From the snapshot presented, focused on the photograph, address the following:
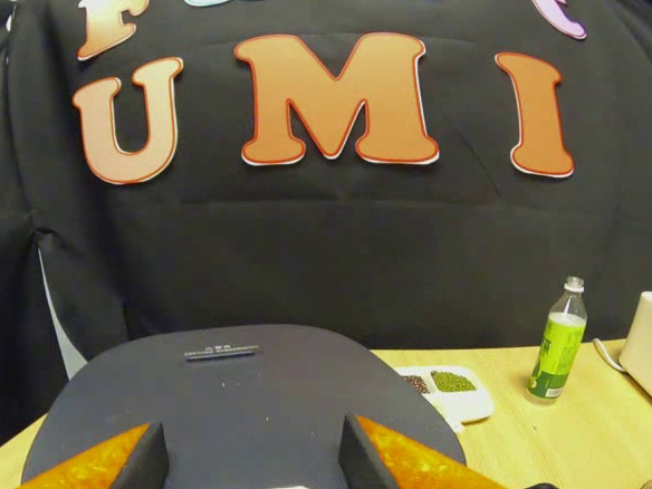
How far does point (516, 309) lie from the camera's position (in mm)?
651

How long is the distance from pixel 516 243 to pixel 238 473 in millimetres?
670

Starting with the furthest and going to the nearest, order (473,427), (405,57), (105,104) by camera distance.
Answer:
(105,104) → (405,57) → (473,427)

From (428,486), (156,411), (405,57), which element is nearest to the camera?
(428,486)

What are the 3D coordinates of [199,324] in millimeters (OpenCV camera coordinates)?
(-284, 204, 748)

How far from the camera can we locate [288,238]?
67.0cm

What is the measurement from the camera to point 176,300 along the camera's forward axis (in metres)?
0.747

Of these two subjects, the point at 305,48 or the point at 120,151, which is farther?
the point at 120,151

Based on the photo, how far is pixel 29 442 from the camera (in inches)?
10.61

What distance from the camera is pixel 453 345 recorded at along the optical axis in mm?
678

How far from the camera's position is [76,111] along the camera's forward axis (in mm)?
699

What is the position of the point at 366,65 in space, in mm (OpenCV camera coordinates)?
(95, -380, 593)

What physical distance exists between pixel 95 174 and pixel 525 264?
0.973 meters

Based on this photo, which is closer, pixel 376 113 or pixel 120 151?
pixel 376 113

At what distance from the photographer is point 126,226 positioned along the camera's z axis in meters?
0.737

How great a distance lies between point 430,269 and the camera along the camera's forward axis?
25.86 inches

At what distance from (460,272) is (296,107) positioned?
1.503 ft

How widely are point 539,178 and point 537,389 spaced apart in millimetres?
433

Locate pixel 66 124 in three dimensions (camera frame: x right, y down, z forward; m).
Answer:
(-0.654, -0.398, 0.717)

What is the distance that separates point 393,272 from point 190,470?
582 mm

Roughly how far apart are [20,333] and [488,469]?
104.3cm

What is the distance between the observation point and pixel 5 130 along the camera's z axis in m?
0.637

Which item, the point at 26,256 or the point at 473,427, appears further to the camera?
the point at 26,256
